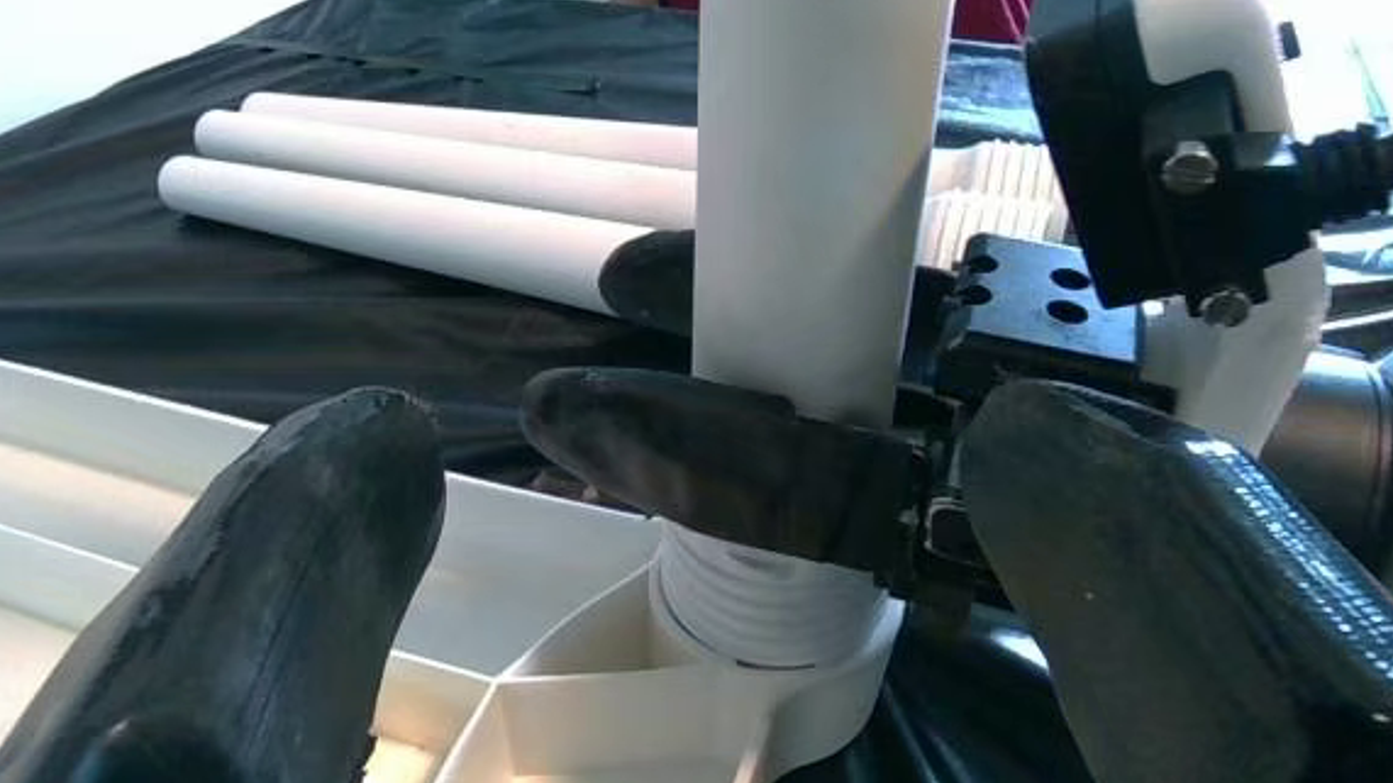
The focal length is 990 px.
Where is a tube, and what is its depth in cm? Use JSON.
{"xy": [535, 252], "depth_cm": 33.6}
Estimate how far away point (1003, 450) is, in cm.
9.6
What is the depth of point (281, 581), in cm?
6.7
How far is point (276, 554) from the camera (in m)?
0.07
